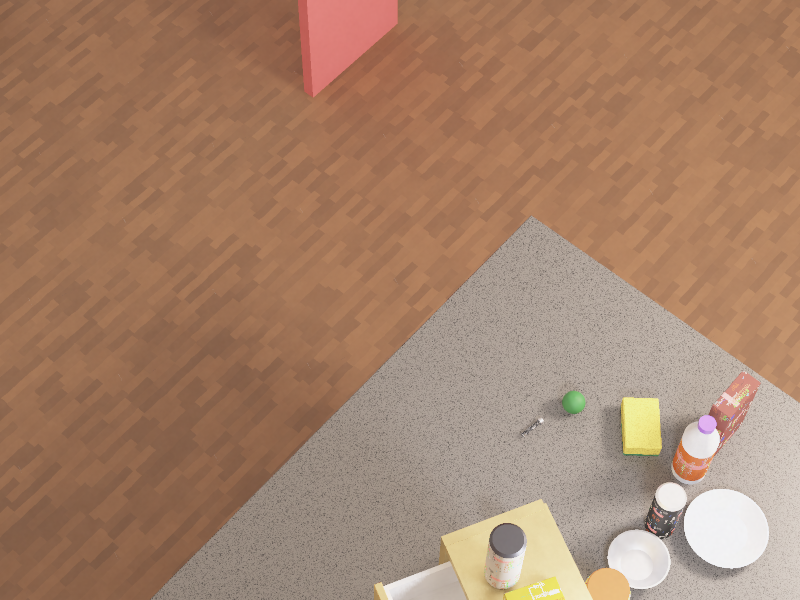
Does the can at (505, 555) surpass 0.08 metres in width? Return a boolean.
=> False
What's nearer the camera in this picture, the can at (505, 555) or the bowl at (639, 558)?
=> The can.
